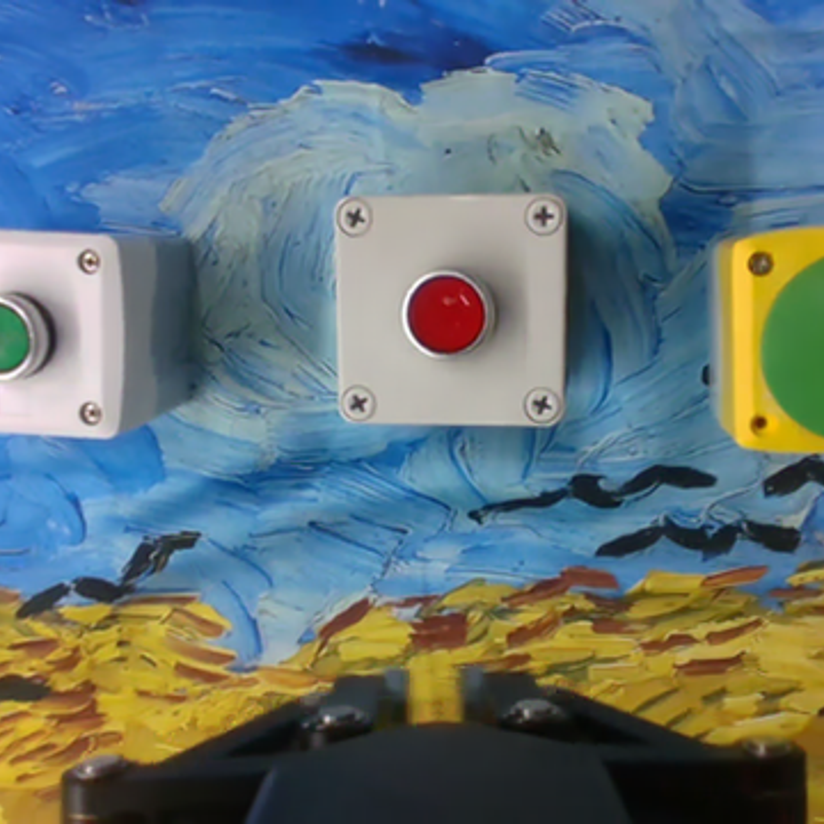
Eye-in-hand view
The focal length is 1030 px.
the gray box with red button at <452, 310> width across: 7.1cm
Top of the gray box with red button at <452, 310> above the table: 9.3cm
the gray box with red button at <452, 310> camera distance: 31.0cm
